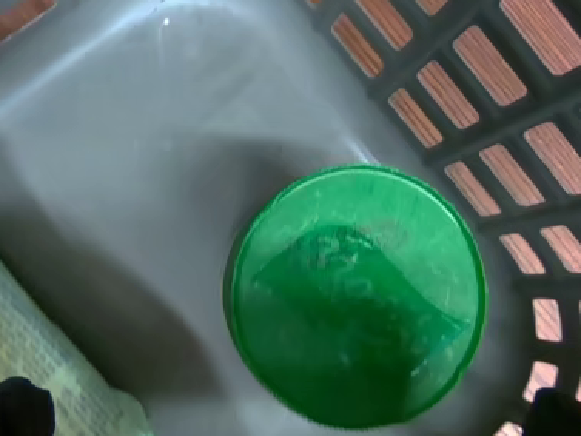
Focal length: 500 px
the green-lidded jar forward separation from the fingertips along the gripper's pointing direction (inches): 1.4
required lateral move for the green-lidded jar: right
the grey basket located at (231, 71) side relative to gripper (left/right): left
Image up/down needed from the gripper's centerline for the grey basket: up
the grey basket axial distance ahead of gripper (inches): 5.7
EE-frame vertical error the green-lidded jar (inches): 0.2 up
